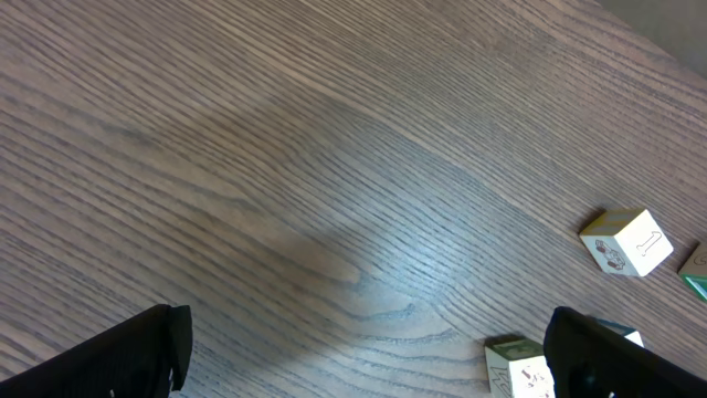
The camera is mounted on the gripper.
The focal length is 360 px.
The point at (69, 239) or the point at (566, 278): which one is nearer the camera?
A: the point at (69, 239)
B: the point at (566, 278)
A: the point at (69, 239)
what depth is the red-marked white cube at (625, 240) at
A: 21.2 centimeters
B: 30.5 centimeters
A: 21.2 centimeters
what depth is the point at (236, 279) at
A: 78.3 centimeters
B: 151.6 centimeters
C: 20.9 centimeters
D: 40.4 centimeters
C: 20.9 centimeters
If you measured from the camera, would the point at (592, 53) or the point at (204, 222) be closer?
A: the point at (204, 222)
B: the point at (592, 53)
A: the point at (204, 222)
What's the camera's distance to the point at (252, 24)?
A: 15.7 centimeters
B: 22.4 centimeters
B: 22.4 centimeters
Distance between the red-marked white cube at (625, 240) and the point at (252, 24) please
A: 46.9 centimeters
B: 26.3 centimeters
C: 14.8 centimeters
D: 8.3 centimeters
B: 26.3 centimeters
